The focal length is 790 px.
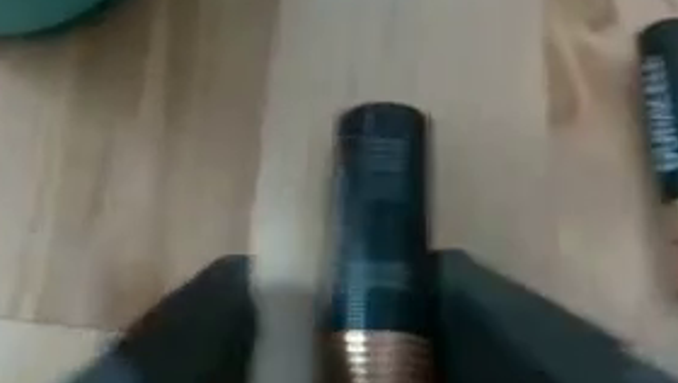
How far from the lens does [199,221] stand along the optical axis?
3.38 inches

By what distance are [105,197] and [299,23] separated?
1.25 inches

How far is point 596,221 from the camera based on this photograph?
0.303 ft

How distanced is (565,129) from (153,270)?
0.167ft

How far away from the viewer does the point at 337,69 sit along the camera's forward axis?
0.094 meters

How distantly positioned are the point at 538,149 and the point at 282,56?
0.105 feet

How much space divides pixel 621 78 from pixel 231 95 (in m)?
0.050

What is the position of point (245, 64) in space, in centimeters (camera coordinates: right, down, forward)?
(-1.1, -1.5, 9.4)

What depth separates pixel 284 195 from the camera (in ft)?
0.288

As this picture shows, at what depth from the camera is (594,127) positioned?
0.098 m

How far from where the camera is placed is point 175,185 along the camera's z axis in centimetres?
8.7

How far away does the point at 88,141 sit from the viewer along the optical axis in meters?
0.088

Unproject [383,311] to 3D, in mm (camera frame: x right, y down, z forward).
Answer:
(4, 12, 81)

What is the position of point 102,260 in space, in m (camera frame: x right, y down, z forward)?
(-0.026, 0.007, 0.083)

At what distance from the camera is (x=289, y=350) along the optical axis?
0.083m

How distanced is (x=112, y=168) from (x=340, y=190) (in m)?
0.026

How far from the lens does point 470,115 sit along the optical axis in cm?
9.4
